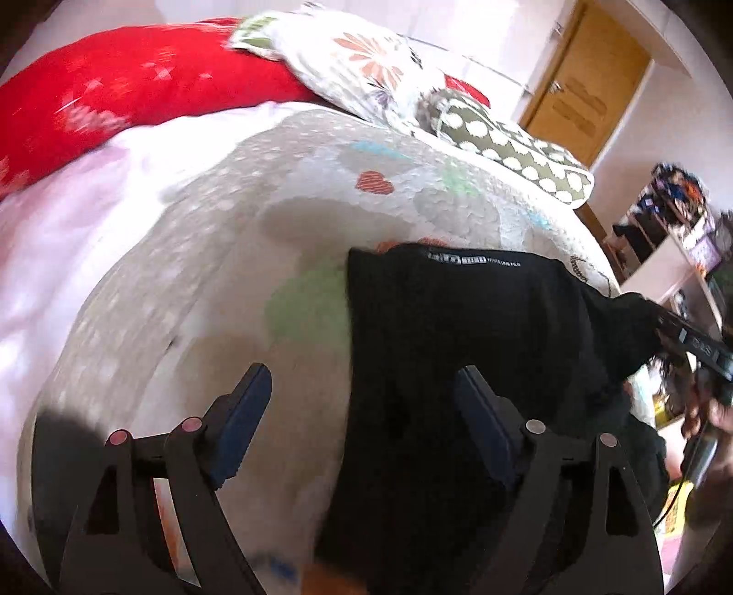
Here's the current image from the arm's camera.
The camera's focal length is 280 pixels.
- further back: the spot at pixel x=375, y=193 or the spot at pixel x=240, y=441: the spot at pixel x=375, y=193
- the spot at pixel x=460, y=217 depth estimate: 32.4 cm
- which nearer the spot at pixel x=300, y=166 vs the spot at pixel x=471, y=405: the spot at pixel x=471, y=405
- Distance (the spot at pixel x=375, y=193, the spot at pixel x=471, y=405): 26.9 cm
